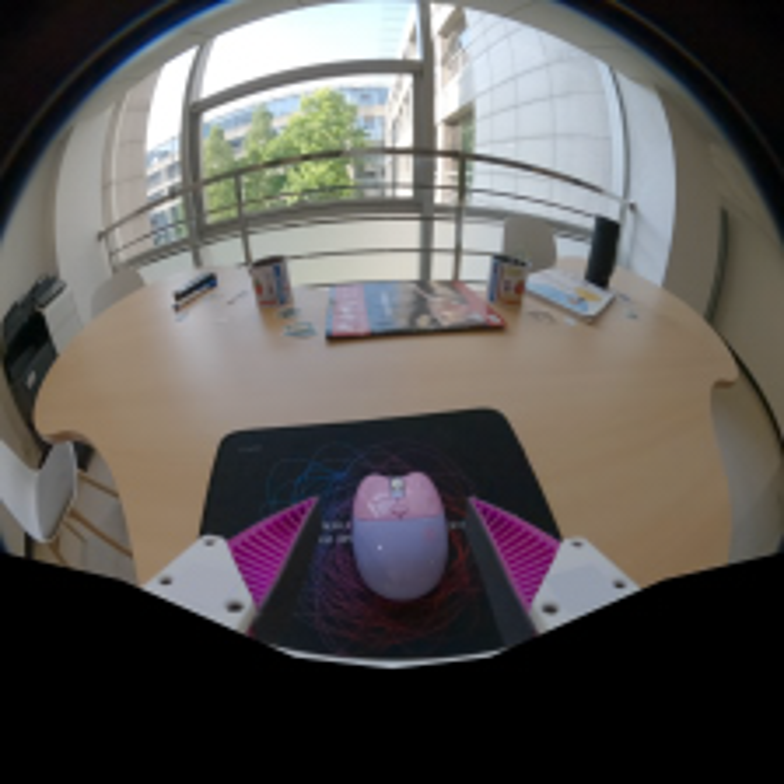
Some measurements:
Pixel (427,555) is 1.5 in above the tabletop.
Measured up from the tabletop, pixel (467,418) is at 0.0 in.
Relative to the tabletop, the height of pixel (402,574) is 1.4 in.
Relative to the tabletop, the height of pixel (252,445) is 0.0 in.
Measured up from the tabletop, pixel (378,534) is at 1.6 in.
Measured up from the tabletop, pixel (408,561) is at 1.5 in.
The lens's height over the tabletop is 8.9 in.
